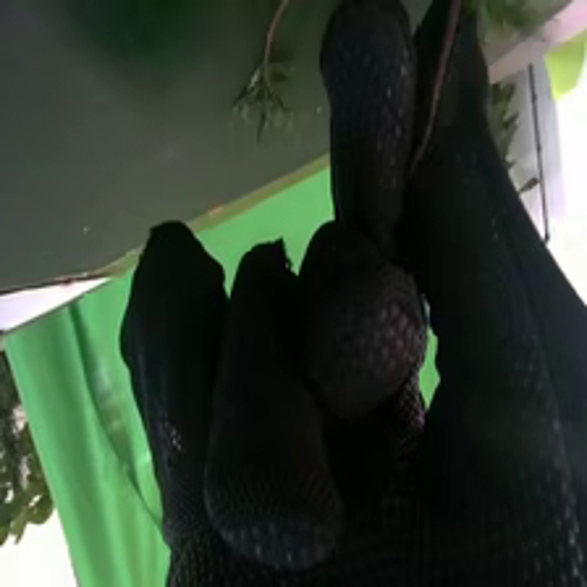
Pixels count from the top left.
How much distance lies between the point at (37, 368) and the point at (61, 470), point to point?
Options: 52.6 cm | 24.8 cm
-> 24.8 cm
So how far away from us is the point at (74, 478) in this picture?
Options: 481.5 cm | 119.7 cm | 240.1 cm | 965.8 cm
-> 119.7 cm
please estimate depth for the point at (51, 376)
Options: 117.3 cm | 336.1 cm | 568.9 cm | 198.6 cm
-> 117.3 cm
How far away does the point at (108, 525) sit from the point where this was shot?
Options: 122.8 cm | 59.6 cm
-> 122.8 cm
